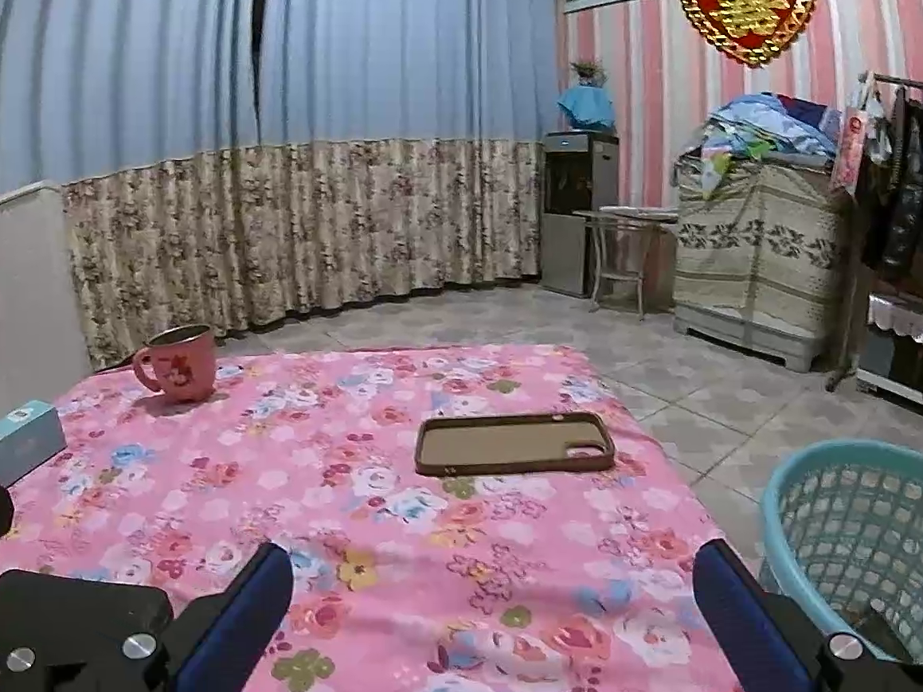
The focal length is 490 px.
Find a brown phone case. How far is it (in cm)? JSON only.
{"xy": [514, 442], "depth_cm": 38.1}
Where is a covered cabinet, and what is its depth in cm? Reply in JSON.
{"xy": [752, 260], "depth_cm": 180.7}
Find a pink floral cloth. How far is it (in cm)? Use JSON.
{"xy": [409, 515], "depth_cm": 30.0}
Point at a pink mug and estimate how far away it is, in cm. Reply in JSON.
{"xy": [180, 364], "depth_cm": 42.9}
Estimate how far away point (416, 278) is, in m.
2.780
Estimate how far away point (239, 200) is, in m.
1.979
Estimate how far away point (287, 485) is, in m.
0.327
